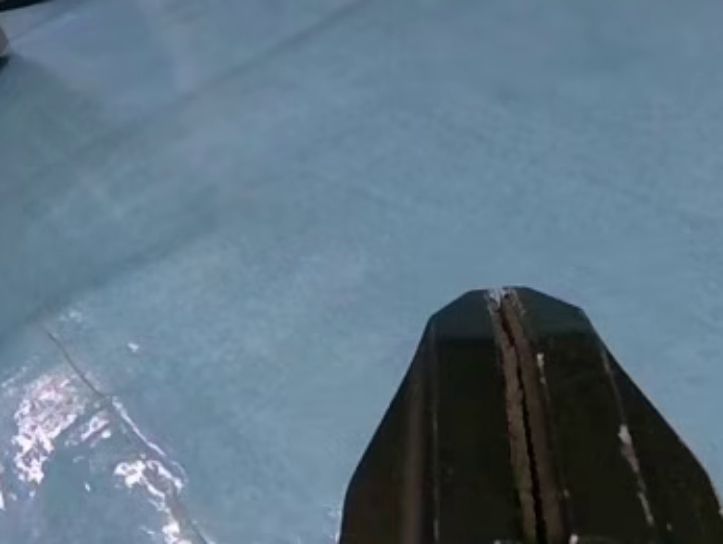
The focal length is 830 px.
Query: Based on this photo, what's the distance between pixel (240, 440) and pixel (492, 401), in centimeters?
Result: approximately 12.1 cm
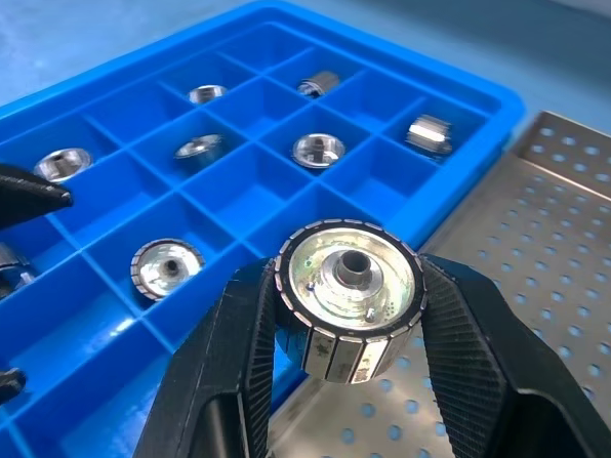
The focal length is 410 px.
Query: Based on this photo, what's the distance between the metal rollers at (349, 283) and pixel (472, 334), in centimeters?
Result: approximately 2.8 cm
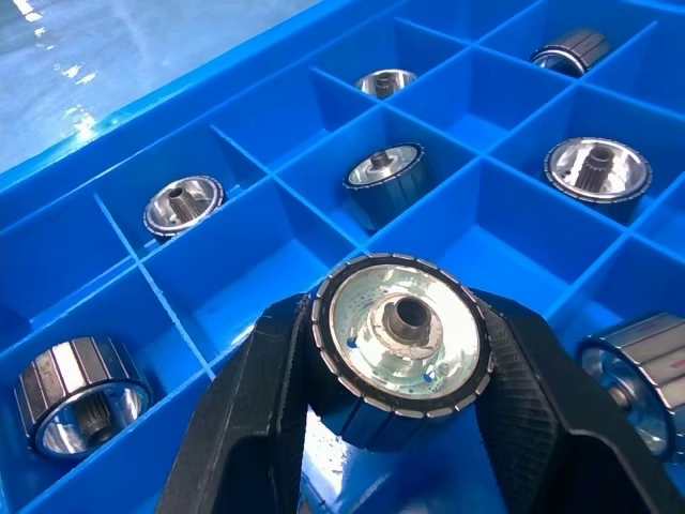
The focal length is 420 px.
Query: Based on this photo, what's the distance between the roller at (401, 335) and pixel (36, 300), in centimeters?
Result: approximately 16.4 cm
